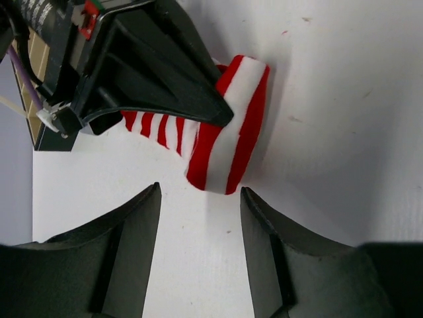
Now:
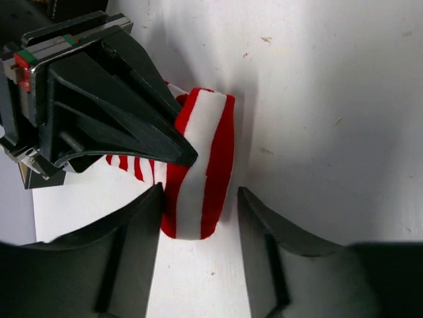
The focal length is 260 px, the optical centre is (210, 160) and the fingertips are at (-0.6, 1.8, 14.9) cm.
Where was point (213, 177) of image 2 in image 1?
[246, 137]
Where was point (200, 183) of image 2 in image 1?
[232, 141]
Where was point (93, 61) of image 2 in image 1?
[150, 19]
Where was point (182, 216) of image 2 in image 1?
[213, 170]
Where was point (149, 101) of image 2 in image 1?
[196, 63]
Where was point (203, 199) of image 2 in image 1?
[233, 156]
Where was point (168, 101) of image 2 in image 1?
[210, 65]
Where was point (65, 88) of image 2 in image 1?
[123, 40]
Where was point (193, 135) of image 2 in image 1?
[232, 97]
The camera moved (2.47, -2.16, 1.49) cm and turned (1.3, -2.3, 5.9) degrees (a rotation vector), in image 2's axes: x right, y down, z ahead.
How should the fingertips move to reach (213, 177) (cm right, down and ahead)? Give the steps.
In image 1: (246, 137)
Lens distortion: small
With the camera's turn undone = (246, 137) rotated by (-1.3, 2.3, -5.9) degrees = (254, 139)
Disparity in x = 254 - 213 = 41 px
Pixels from centre = 254 - 210 = 44 px
Depth = (focal length * move right - pixels from centre * move ahead) / disparity = (260 * 2.47 - 44 * 1.49) / 41 = (642.2 - 65.56) / 41 = 576.64 / 41 = 14.1 cm
Right of the camera = (x - centre x) * depth / focal length = (213 - 210) * 14.1 / 260 = 0.2 cm
Down from the camera = (y - centre y) * depth / focal length = (177 - 160) * 14.1 / 260 = 0.9 cm
From the fingertips = (right, down, depth) - fingertips = (0.2, 0.9, 14.1) - (-0.6, 1.8, 14.9) = (0.8, -0.9, -0.8) cm
Would closing now pinch that exact spot? maybe
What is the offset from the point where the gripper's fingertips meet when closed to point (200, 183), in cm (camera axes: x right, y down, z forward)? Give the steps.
In image 1: (232, 141)
Lens distortion: small
With the camera's turn undone = (232, 141) rotated by (-1.3, 2.3, -5.9) degrees = (241, 144)
Disparity in x = 241 - 200 = 41 px
Pixels from centre = 241 - 210 = 31 px
Depth = (focal length * move right - pixels from centre * move ahead) / disparity = (260 * 2.47 - 31 * 1.49) / 41 = (642.2 - 46.19) / 41 = 596.01 / 41 = 14.5 cm
Right of the camera = (x - centre x) * depth / focal length = (200 - 210) * 14.5 / 260 = -0.6 cm
Down from the camera = (y - centre y) * depth / focal length = (183 - 160) * 14.5 / 260 = 1.3 cm
From the fingertips = (right, down, depth) - fingertips = (-0.6, 1.3, 14.5) - (-0.6, 1.8, 14.9) = (0.0, -0.5, -0.4) cm
Would closing now pinch that exact spot? yes
